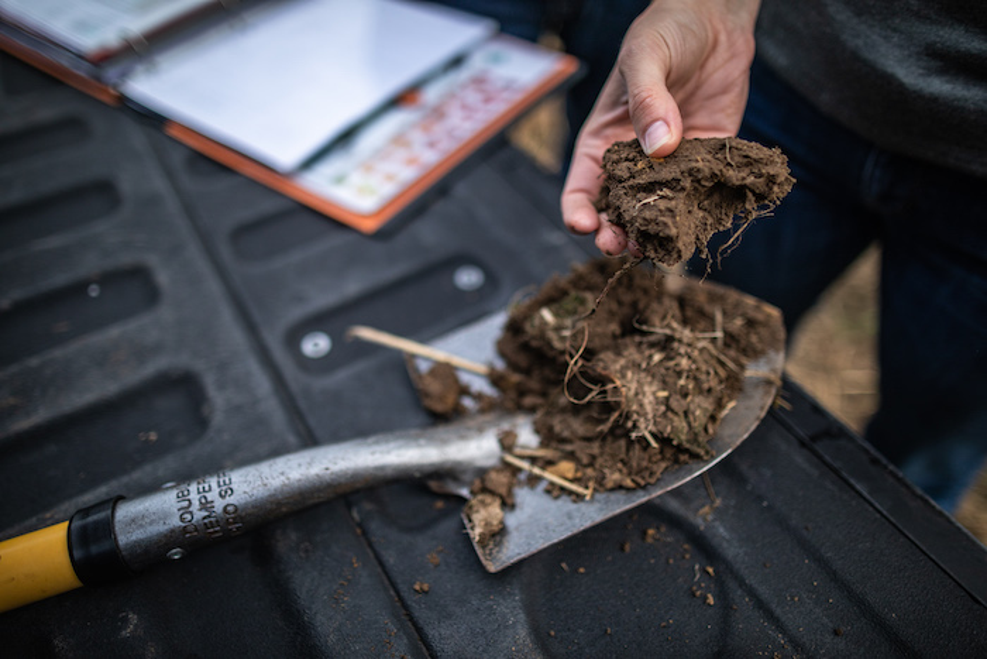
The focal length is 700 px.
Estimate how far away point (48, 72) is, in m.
0.635
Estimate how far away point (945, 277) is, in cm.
45.5
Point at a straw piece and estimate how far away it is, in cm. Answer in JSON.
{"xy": [415, 349], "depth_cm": 45.2}
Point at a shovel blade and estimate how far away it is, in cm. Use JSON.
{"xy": [580, 515], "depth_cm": 37.8}
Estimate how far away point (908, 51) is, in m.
0.417
